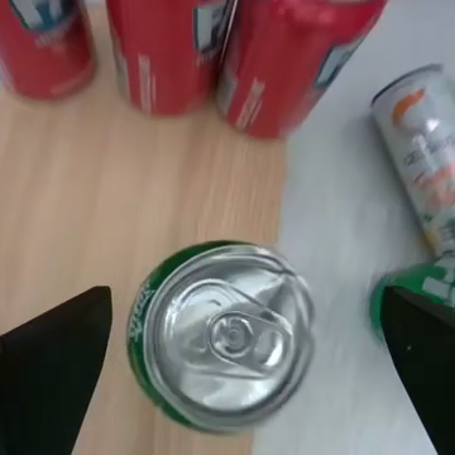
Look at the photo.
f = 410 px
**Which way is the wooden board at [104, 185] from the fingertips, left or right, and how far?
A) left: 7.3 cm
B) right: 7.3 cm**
A

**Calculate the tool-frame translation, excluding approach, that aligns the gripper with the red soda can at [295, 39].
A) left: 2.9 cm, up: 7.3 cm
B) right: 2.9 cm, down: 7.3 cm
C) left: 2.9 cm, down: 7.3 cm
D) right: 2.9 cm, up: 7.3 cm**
D

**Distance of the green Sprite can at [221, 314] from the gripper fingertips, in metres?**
0.016 m

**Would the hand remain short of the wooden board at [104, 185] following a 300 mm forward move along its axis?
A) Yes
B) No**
B

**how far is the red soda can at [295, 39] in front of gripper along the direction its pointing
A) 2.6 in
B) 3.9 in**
B

